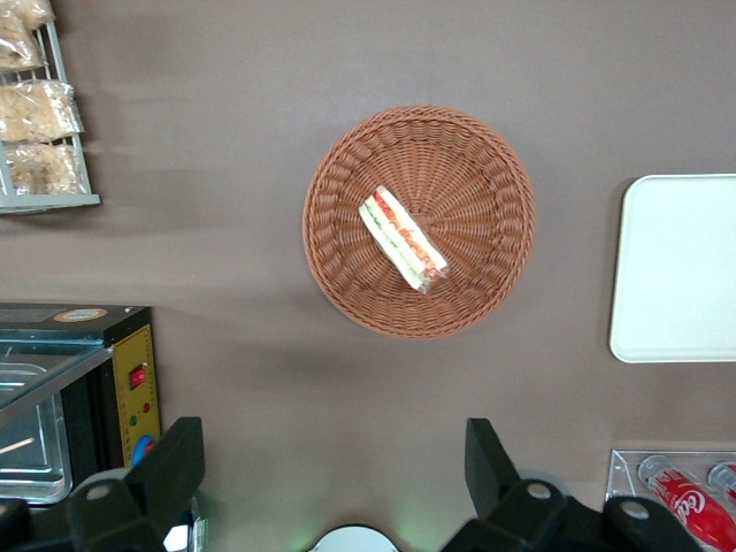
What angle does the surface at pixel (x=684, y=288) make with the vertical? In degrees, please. approximately 90°
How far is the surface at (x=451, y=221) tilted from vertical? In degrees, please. approximately 88°
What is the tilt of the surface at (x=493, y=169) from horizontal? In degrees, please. approximately 58°
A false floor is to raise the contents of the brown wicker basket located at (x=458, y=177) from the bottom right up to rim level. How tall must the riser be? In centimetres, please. approximately 4.3cm
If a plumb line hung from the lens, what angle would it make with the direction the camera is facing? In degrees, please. approximately 11°
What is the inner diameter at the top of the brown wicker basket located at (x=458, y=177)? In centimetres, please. approximately 27.5cm
